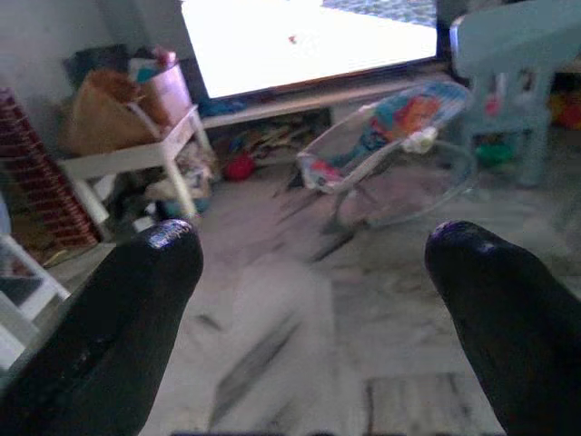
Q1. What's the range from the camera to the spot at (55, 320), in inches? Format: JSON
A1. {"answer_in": 2.4}

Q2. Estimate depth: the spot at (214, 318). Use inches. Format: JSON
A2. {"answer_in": 44.6}

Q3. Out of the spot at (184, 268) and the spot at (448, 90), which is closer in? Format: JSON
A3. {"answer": "spot at (184, 268)"}

